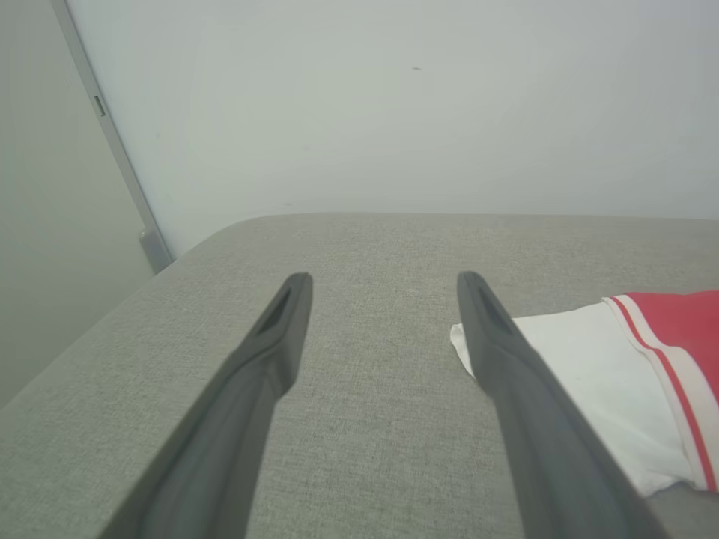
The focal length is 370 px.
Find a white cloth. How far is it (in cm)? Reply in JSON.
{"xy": [604, 371], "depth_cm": 21.5}
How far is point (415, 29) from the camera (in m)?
0.536
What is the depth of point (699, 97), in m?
0.510
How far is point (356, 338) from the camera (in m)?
0.275
